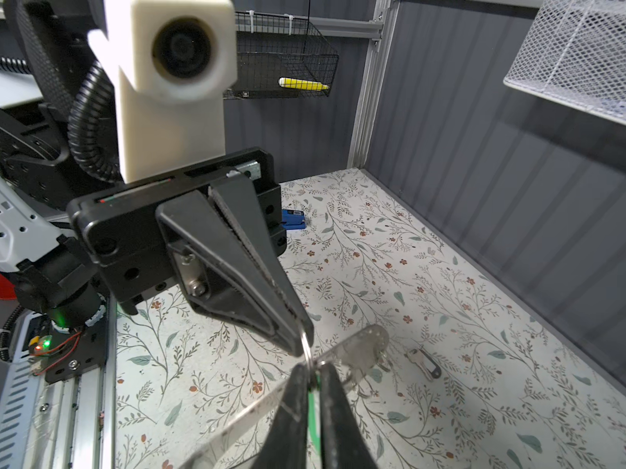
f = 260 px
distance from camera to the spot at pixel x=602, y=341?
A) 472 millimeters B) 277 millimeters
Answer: A)
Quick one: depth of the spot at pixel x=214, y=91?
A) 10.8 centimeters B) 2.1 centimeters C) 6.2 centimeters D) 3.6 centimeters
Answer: A)
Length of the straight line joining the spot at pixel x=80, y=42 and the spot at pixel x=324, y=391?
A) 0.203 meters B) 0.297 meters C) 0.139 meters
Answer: A)
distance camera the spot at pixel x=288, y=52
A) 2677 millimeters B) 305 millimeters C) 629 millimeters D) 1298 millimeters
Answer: C)
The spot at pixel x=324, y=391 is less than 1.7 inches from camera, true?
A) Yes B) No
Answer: B)
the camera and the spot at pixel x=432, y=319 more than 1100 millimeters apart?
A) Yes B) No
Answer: B)
